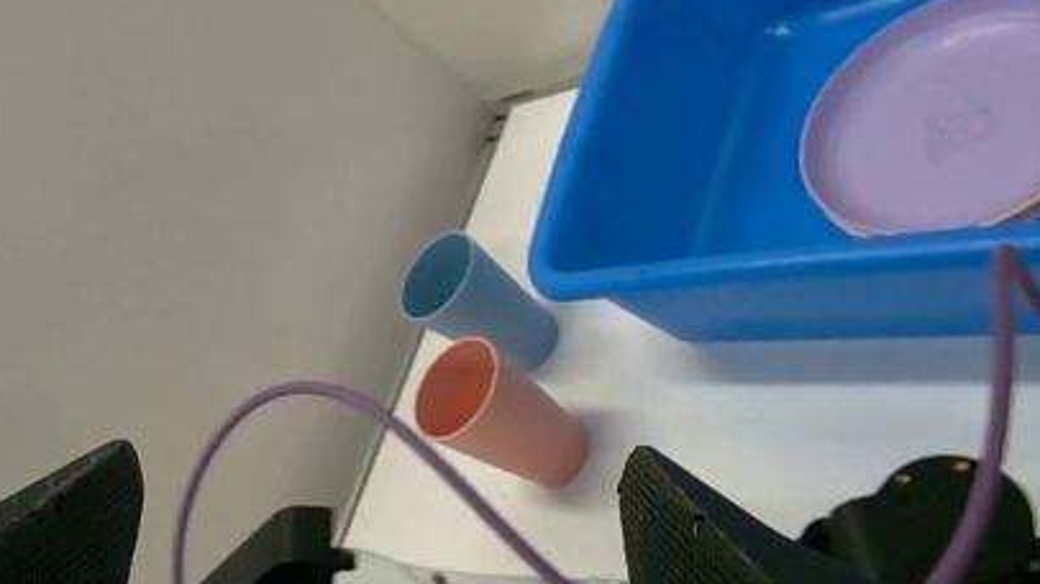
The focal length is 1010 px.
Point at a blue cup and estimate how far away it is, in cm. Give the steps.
Location: (477, 298)
Endpoints: (418, 255), (536, 369)
Span in the image = sqrt((536 - 418)**2 + (369 - 255)**2) = 164 px
Physical span ~ 14.4 cm
Distance = focal length * physical span / span in the image = 1010 * 14.4 / 164 = 88.7 cm
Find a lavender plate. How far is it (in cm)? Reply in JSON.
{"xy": [972, 106], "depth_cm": 66.6}
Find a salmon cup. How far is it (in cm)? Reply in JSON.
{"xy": [505, 413], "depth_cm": 74.1}
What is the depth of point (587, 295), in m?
0.685
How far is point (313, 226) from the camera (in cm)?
105.2
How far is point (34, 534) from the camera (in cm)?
11.0
